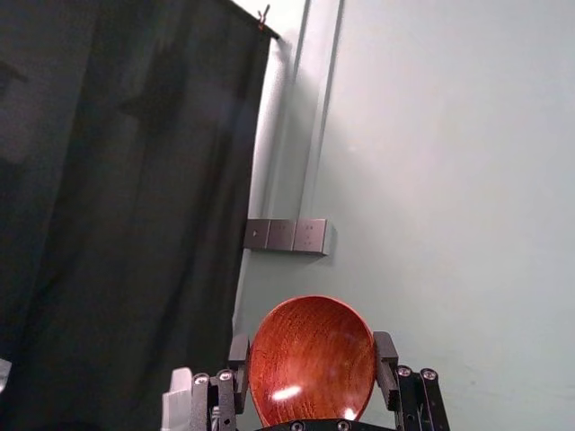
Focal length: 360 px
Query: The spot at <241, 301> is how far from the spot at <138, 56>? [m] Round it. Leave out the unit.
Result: 0.69
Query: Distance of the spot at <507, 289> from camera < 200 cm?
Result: yep
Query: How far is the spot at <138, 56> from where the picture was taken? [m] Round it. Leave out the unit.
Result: 0.84
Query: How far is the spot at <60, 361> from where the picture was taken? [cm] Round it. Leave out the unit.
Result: 76
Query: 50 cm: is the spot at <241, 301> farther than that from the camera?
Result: yep
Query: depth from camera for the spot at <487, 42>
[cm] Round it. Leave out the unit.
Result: 80
